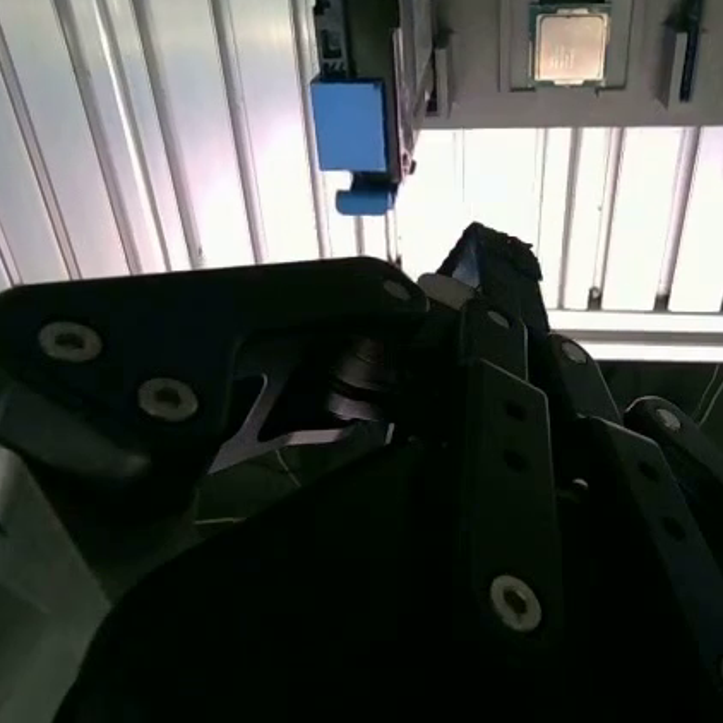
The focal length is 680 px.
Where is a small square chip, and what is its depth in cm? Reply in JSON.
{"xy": [567, 33], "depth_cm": 31.2}
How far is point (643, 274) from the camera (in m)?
0.400
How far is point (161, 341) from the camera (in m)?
0.079
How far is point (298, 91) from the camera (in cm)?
35.3
